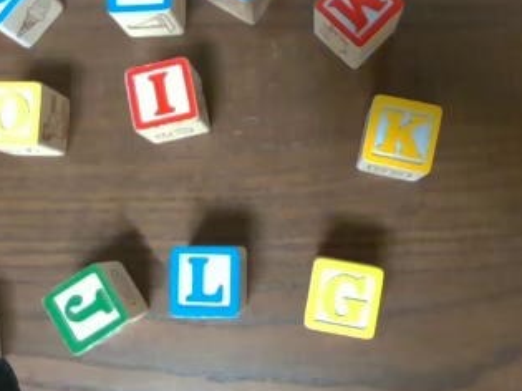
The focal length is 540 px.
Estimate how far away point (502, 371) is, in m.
0.25
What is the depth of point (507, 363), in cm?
25.1
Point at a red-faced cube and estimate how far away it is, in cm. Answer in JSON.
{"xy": [169, 115], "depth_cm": 24.1}
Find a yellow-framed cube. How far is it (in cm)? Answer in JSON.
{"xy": [22, 121], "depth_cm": 24.5}
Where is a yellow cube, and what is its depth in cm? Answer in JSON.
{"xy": [345, 282], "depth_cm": 22.9}
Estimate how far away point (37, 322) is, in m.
0.27
